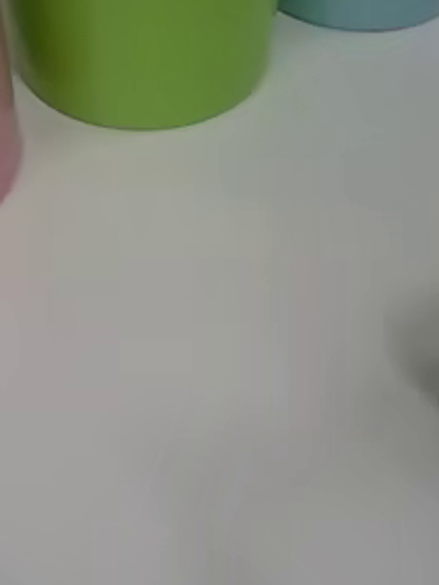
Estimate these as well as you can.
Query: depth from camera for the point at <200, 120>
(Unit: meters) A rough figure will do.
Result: 0.44
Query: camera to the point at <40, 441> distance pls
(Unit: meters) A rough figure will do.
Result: 0.32
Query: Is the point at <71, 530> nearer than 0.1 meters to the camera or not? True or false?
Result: false
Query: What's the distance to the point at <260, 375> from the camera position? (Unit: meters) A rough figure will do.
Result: 0.35
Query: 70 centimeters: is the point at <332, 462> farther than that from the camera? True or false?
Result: false
